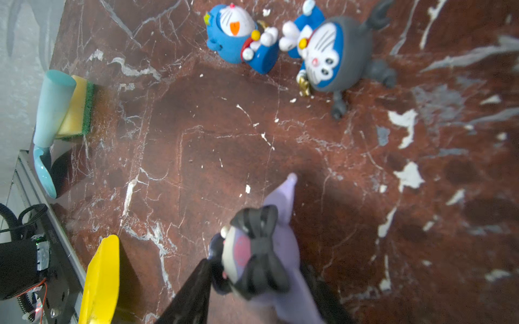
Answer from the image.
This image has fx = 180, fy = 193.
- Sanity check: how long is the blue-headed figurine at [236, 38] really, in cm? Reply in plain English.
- The longest side of the blue-headed figurine at [236, 38] is approximately 4.9 cm.
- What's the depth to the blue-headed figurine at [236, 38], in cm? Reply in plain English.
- The range from the camera to the blue-headed figurine at [236, 38] is 10.7 cm.
